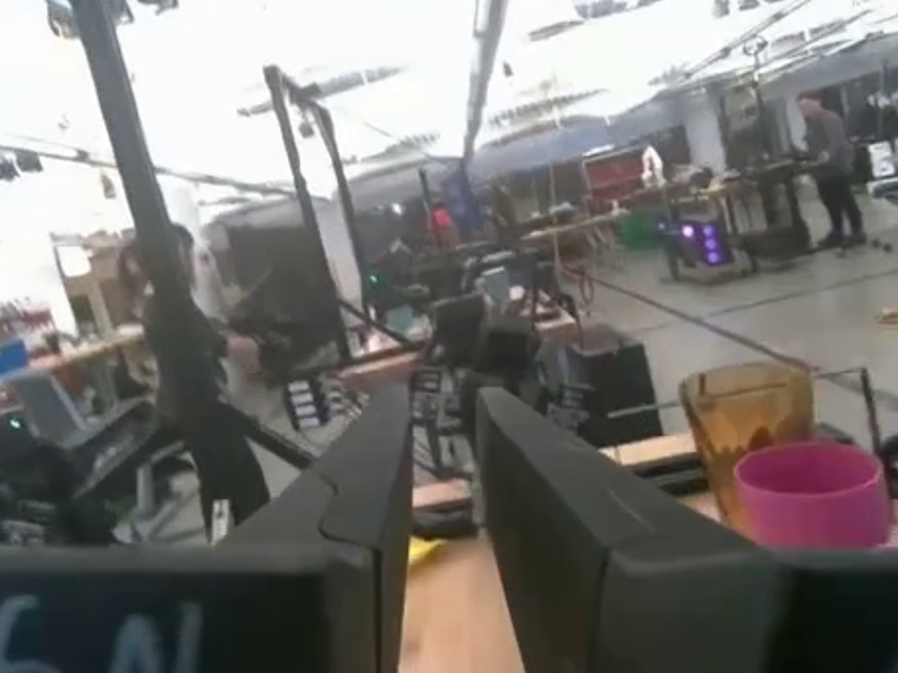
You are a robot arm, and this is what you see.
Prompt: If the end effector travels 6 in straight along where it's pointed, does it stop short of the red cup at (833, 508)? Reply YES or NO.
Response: YES

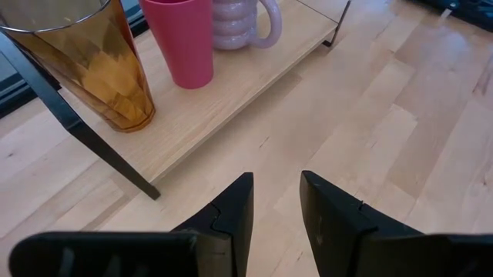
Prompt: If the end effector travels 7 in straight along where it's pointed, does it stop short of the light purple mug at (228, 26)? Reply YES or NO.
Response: YES

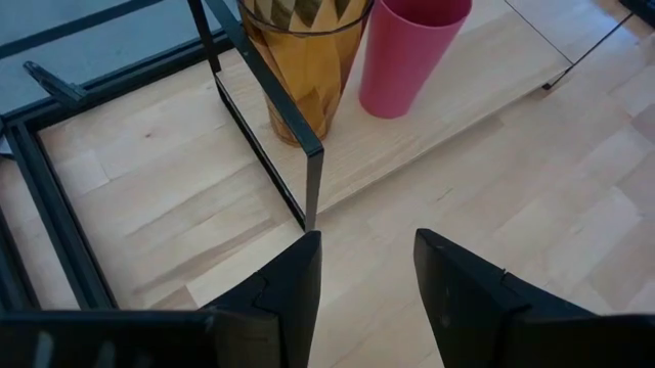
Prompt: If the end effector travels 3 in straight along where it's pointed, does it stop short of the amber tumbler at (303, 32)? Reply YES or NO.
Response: YES

